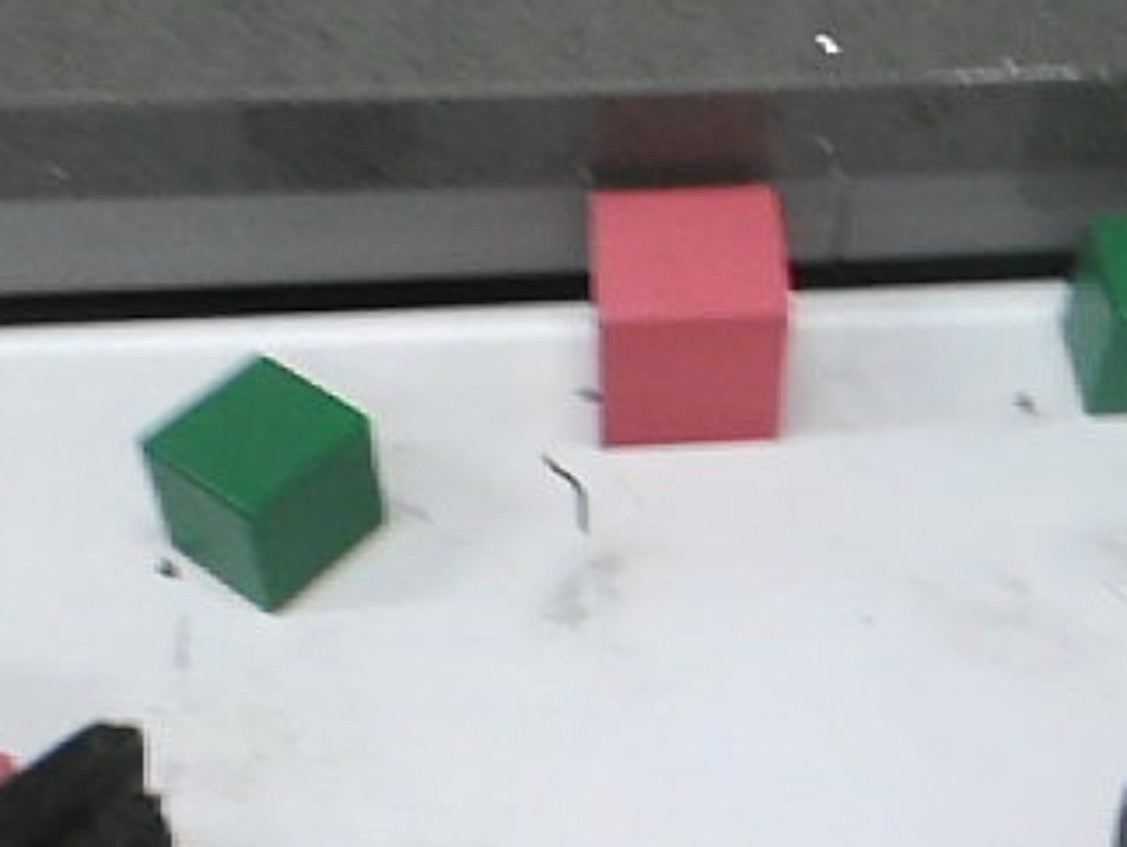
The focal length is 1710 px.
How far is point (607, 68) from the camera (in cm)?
53.5
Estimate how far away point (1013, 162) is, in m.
0.56
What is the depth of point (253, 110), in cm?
52.7
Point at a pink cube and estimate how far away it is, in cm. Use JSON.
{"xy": [687, 264], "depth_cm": 52.5}
